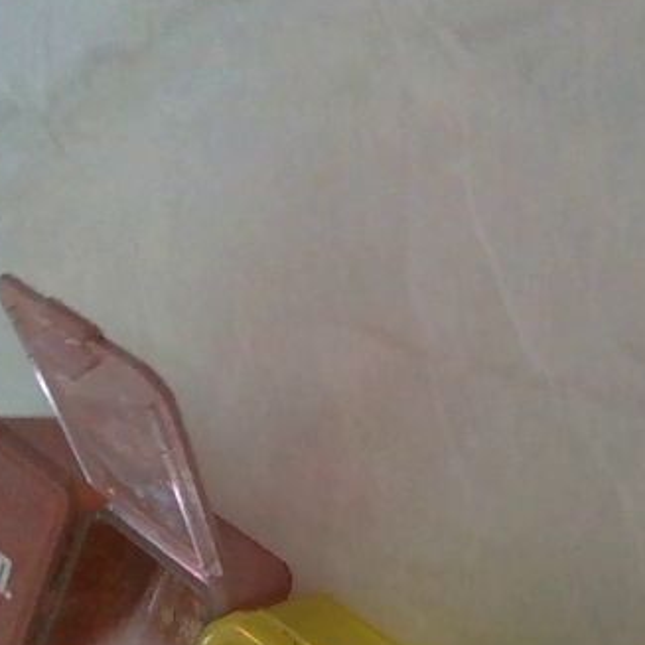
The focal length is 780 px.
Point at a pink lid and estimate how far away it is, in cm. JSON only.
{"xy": [117, 411], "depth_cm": 11.6}
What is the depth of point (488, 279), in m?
0.109
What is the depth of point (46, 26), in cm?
14.5
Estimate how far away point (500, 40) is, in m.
0.108
